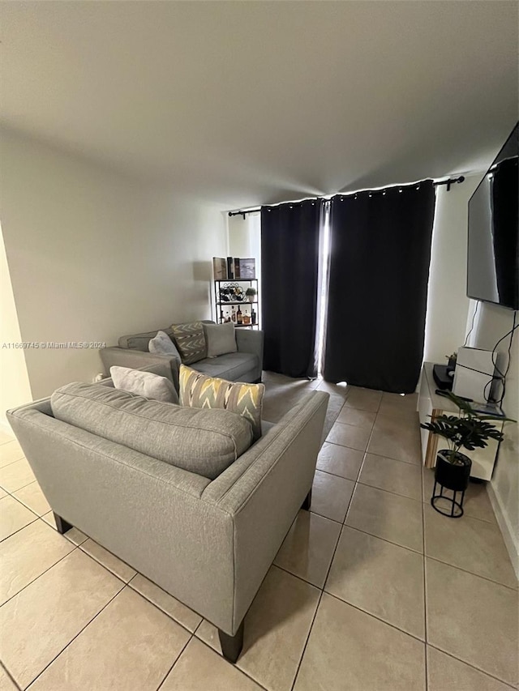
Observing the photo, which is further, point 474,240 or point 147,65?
point 474,240

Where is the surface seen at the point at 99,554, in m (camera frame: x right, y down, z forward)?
(-0.78, 1.02, 1.38)

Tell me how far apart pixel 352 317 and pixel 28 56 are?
3.11 m

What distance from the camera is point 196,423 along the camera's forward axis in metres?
1.00

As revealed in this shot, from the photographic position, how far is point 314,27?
111 cm

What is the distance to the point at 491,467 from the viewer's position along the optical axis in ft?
5.82

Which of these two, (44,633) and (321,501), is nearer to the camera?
(44,633)

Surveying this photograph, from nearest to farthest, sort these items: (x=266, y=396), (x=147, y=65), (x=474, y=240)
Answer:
(x=147, y=65) < (x=474, y=240) < (x=266, y=396)

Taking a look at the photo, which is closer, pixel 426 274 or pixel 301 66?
pixel 301 66

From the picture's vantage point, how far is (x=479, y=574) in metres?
1.28

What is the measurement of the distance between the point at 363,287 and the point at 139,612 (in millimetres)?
3163

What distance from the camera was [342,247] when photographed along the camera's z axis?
3240mm

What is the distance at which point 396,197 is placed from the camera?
9.46 feet

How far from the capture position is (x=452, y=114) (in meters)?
1.70

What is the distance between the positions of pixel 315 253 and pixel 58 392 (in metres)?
2.96

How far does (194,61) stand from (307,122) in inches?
30.3

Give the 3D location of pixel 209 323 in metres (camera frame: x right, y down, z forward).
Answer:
(-0.62, -0.27, 3.56)

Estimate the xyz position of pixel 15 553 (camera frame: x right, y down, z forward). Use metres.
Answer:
(-1.19, 1.01, 1.39)

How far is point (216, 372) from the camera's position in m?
2.65

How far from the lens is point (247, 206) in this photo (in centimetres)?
379

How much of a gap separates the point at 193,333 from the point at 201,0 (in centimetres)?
232

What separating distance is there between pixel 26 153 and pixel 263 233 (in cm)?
236

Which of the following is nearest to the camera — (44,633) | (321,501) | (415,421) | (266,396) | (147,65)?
(44,633)
